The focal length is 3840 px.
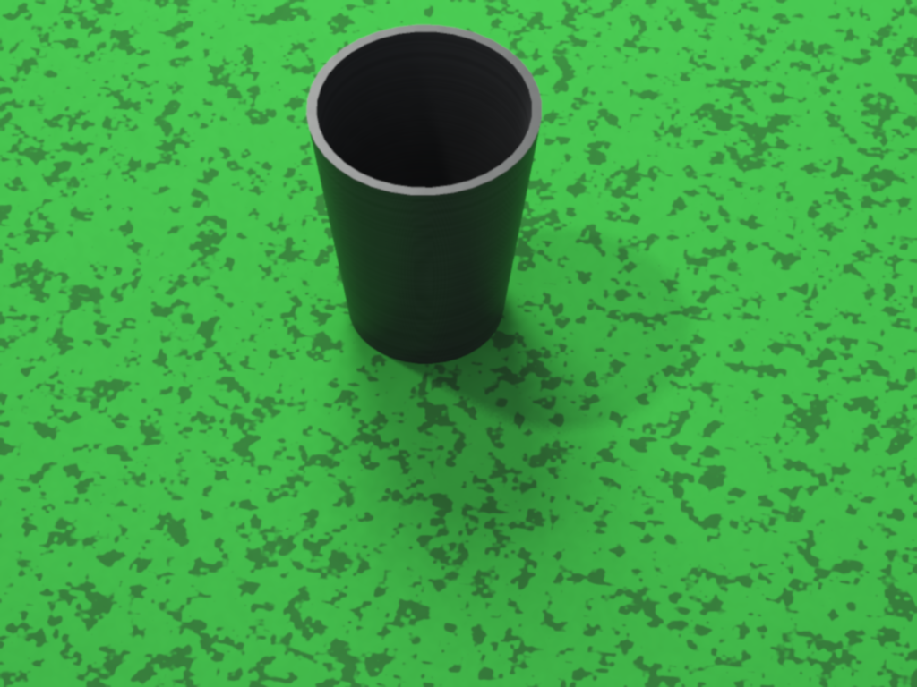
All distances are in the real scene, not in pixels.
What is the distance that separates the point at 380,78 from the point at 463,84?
26 mm

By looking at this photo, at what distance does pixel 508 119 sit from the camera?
46.45 inches

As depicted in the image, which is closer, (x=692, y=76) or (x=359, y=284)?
(x=359, y=284)

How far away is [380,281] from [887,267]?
172 mm

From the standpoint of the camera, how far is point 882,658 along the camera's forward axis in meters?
1.134

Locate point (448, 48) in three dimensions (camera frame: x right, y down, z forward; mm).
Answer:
(-3, -91, 1178)

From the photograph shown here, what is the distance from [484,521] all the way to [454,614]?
1.42 inches

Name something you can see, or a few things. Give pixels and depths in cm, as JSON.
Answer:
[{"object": "cup", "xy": [424, 135], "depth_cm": 120.3}]

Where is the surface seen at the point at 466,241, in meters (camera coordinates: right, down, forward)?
(0.002, -0.031, 1.155)

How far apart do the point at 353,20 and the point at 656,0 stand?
104 millimetres

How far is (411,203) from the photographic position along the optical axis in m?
1.135

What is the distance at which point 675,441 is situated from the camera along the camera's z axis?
1.187m

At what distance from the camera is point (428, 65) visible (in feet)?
3.884

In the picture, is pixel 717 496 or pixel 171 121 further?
pixel 171 121

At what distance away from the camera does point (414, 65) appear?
3.884 ft

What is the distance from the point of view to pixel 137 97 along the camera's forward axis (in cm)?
128.2

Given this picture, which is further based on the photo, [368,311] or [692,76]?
[692,76]

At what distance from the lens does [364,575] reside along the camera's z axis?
1.154 metres
